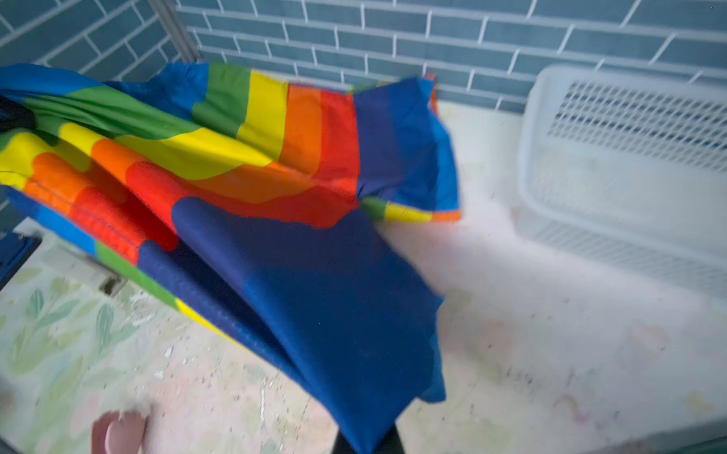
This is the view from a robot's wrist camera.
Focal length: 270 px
**Tell me how far into the scene point 308,143 sits, measured from the camera.**
around 49.3 cm

**Tell me how far into the scene point 603,356 sits, measured from the camera.**
around 31.5 cm

**Tell me how far into the scene point 660,285 sits, measured from the camera.**
around 34.6 cm

**Tell me how far into the scene point 166,356 sits, measured from the camera.**
around 35.1 cm

**Tell me how far into the scene point 365,89 sits, measured from the camera.**
around 56.9 cm

**Tell me how far into the scene point 601,151 sits, measured from the camera.**
around 44.8 cm

